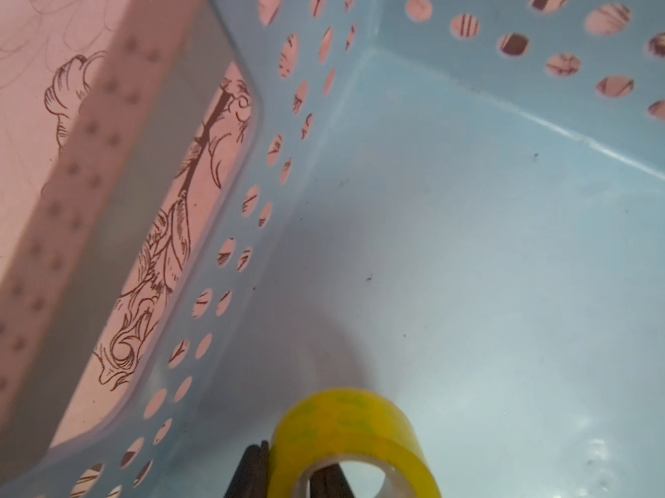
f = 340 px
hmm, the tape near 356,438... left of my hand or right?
Right.

